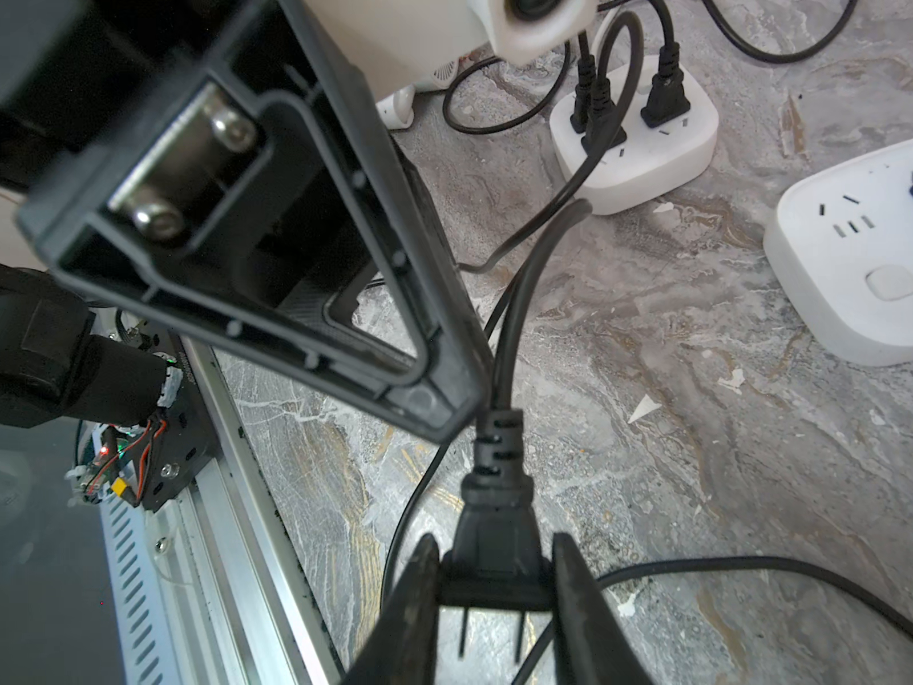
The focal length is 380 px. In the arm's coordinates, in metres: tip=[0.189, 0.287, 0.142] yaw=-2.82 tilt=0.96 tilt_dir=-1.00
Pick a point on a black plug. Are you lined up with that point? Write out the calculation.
Black plug: at (667, 103)
Where the gripper would land, going straight down: (501, 555)
Gap right in the picture ≈ 0.083 m
Gap up in the picture ≈ 0.237 m
Picture right, in the arm's axes = (cos(yaw), sin(yaw)) = (cos(-2.82), sin(-2.82)) = (-0.949, -0.316)
Picture up, in the arm's axes = (-sin(yaw), cos(yaw)) = (0.316, -0.949)
Move = gap right × picture right + gap up × picture up = 0.083 × (-0.949, -0.316) + 0.237 × (0.316, -0.949) = (-0.004, -0.251) m
Target = tip + move = (0.189, 0.287) + (-0.004, -0.251) = (0.185, 0.036) m
Length of the move = √((-0.004)² + (-0.251)²) = 0.251 m
Lined up (within 0.02 m)? 0.251 ≥ 0.02, so no
